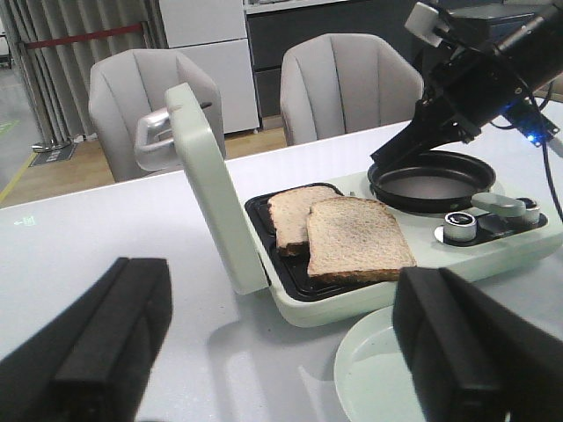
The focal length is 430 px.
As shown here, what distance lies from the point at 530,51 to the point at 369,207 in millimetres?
229

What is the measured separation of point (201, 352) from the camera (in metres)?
0.450

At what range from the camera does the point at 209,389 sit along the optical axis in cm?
40.9

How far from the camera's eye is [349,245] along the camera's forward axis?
0.455m

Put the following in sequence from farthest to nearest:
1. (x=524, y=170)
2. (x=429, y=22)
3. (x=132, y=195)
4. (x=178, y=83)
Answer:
(x=178, y=83) → (x=132, y=195) → (x=524, y=170) → (x=429, y=22)

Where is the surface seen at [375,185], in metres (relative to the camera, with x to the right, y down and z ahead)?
(0.124, -0.009, 0.577)

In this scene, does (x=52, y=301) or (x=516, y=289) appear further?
(x=52, y=301)

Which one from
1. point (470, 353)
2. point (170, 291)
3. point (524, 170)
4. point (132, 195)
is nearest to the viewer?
point (470, 353)

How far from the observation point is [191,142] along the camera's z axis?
33.0cm

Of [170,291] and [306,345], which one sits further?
[306,345]

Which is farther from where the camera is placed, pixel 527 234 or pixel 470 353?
pixel 527 234

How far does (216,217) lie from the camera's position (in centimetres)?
34.4

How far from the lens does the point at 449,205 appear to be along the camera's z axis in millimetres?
529

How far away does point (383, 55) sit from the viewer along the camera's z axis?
4.642ft

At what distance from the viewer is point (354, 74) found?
1.447 metres

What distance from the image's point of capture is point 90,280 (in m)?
0.595

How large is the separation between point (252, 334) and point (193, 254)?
192 mm

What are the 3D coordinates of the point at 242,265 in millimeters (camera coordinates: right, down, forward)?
(-34, 64, 369)

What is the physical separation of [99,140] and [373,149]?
1058 mm

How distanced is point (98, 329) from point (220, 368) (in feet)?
1.255

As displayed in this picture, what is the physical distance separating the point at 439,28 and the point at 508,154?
516 mm

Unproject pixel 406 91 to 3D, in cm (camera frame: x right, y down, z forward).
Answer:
(40.1, -32.1, 139.4)

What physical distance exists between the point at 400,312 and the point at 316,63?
1.395m
